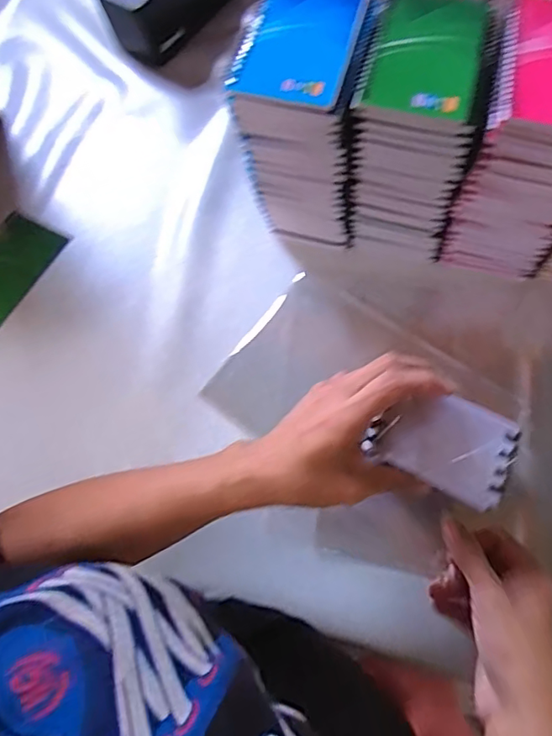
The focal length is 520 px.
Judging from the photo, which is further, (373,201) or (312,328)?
(312,328)

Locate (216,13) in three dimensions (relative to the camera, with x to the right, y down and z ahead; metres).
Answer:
(-0.083, -0.474, 0.631)

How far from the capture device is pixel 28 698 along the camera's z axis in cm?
24.1

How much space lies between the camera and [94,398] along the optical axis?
52.9 centimetres

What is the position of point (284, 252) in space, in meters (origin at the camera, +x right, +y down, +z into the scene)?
(0.010, -0.127, 0.549)

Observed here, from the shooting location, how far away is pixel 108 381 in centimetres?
53.2

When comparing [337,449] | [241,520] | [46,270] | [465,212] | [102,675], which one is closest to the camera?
[102,675]

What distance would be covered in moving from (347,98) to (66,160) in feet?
1.306

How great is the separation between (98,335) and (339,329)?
0.237 meters

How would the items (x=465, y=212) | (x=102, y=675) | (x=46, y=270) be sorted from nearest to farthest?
(x=102, y=675)
(x=465, y=212)
(x=46, y=270)

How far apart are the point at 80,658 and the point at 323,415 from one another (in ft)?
0.533

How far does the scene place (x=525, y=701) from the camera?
0.328 meters

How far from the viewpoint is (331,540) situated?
18.78 inches

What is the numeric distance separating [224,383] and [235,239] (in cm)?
15.6

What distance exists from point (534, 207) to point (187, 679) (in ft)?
1.239

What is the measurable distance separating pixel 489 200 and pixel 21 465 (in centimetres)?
47.1

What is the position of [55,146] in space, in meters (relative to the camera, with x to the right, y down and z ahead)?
(-0.261, -0.268, 0.619)

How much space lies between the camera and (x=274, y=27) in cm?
37.1

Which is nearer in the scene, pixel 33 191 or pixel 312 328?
pixel 312 328

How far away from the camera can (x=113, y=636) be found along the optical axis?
271 millimetres

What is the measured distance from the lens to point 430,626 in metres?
0.442

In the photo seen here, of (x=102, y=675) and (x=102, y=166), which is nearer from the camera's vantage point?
(x=102, y=675)

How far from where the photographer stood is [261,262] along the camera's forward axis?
550 mm
